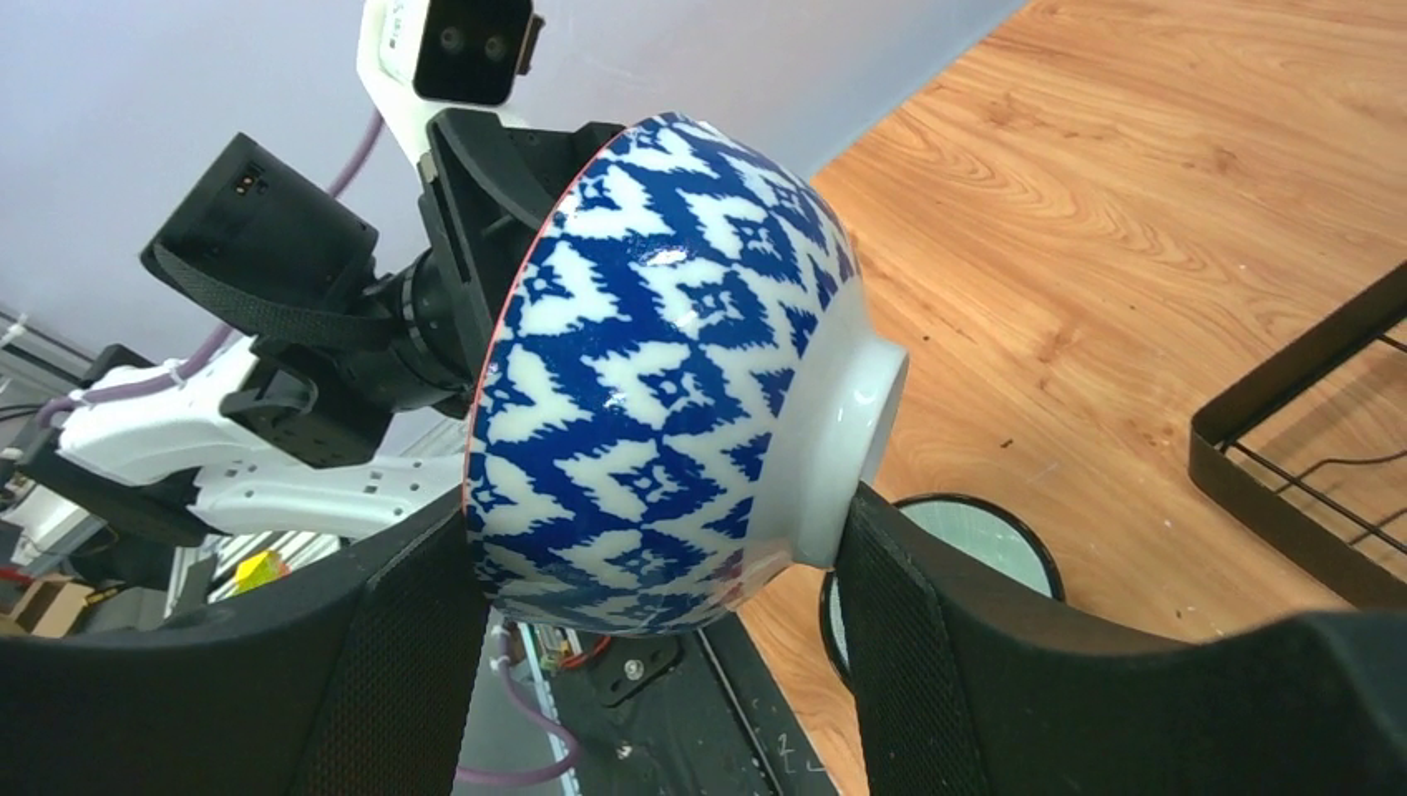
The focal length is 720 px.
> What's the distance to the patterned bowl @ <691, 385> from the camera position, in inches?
~4.3in
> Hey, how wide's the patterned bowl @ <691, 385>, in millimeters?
~71mm
